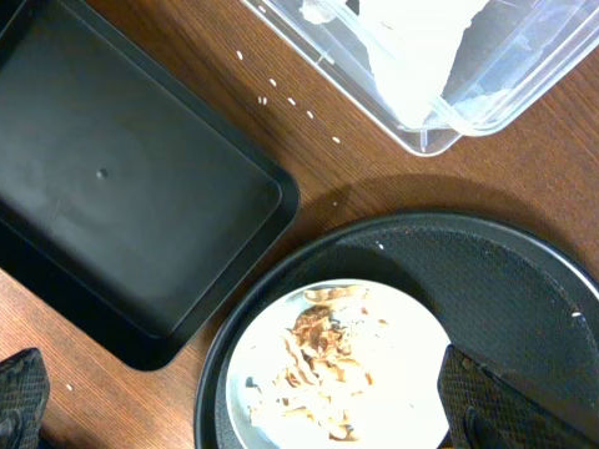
How far must the end effector move forward until its tips are level with the flat black tray @ (96, 187) in centimetres?
=> 23.6 centimeters
How far must I translate sideways so my jaws align with the flat black tray @ (96, 187) in centimetres?
=> left 12.1 centimeters
